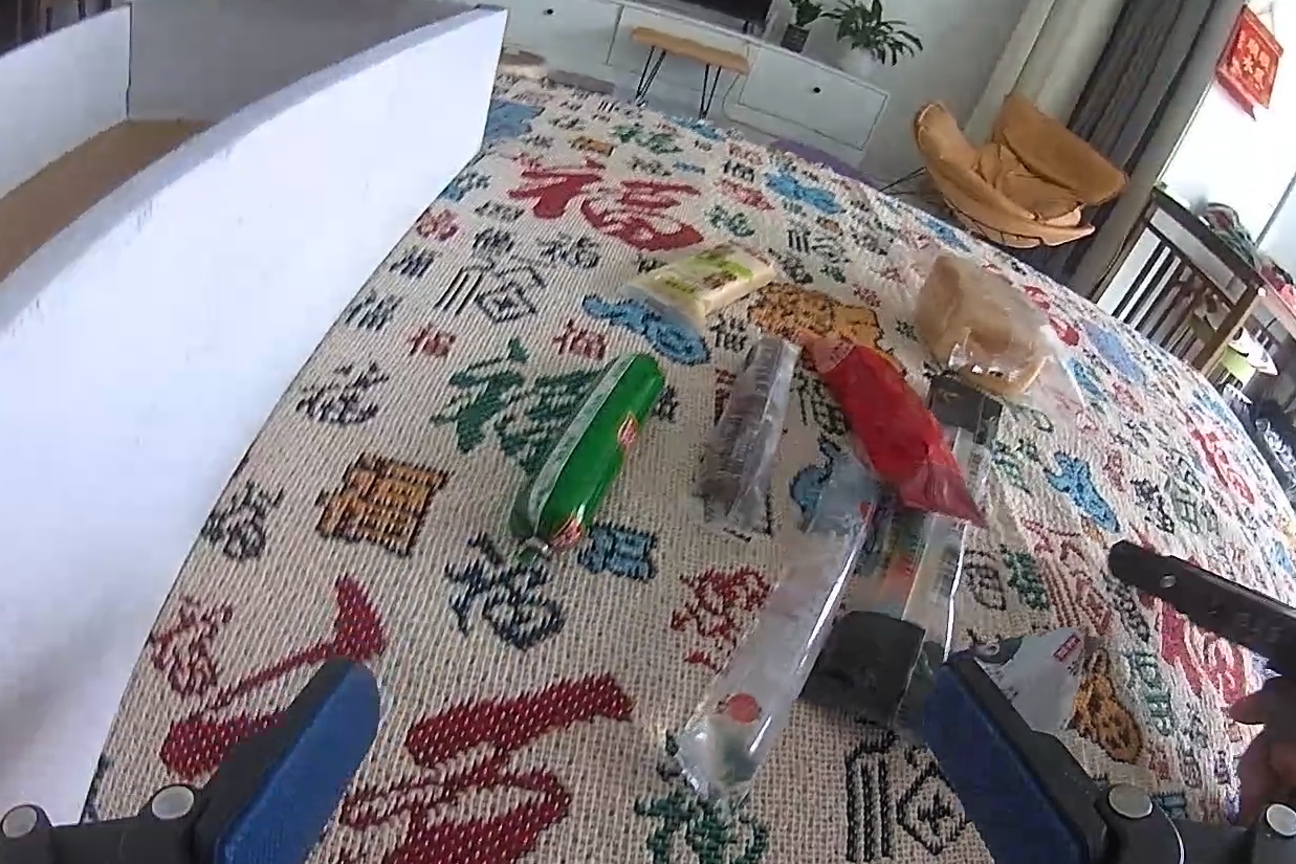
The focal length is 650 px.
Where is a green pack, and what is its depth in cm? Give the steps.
Location: (587, 443)
Edges: (565, 432), (620, 470)
Apparent size = sqrt((620 - 565)^2 + (470 - 432)^2) = 67 px
Actual size: about 2.1 cm
Distance from the camera = focal length * actual size / apparent size = 650 * 2.1 / 67 = 20.4 cm
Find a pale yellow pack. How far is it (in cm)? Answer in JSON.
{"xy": [702, 281], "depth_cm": 29.7}
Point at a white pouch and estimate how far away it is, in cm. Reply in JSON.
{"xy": [1042, 673], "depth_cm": 16.5}
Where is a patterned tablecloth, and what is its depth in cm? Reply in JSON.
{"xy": [534, 804], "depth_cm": 13.8}
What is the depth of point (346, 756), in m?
0.091
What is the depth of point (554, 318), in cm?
26.8
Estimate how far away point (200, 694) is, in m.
0.127
